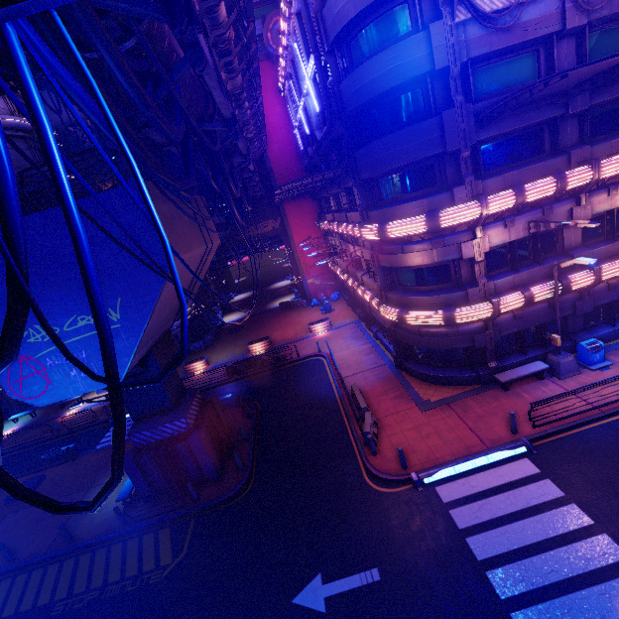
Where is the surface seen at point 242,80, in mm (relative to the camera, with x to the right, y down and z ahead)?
(-3272, -11151, 15522)

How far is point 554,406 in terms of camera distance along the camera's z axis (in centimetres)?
1420

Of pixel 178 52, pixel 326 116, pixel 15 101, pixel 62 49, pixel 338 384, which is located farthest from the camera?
pixel 338 384

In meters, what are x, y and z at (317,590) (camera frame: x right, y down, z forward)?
(0.27, 9.13, 10.25)

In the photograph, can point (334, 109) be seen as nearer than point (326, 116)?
Yes

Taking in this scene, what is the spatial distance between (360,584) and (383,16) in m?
21.0

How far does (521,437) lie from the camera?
1314 centimetres

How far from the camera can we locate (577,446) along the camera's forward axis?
484 inches

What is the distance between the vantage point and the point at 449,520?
1112cm

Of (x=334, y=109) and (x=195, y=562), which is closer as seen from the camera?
(x=195, y=562)

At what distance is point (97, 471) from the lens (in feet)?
64.2

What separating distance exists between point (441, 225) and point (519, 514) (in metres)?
11.1

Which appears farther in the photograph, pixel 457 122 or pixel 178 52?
pixel 457 122

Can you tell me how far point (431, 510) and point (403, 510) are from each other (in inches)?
39.2

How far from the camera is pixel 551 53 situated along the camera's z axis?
1326 centimetres

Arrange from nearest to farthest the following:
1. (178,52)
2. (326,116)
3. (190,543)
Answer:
(178,52), (190,543), (326,116)

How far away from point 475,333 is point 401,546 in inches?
397

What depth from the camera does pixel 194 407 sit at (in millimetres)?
16881

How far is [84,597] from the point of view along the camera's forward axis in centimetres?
1230

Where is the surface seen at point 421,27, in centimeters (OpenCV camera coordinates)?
(429, -1087, 1231)

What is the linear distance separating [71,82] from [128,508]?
17746 mm

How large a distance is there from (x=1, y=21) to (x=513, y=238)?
17470 mm

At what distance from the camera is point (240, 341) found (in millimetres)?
34305
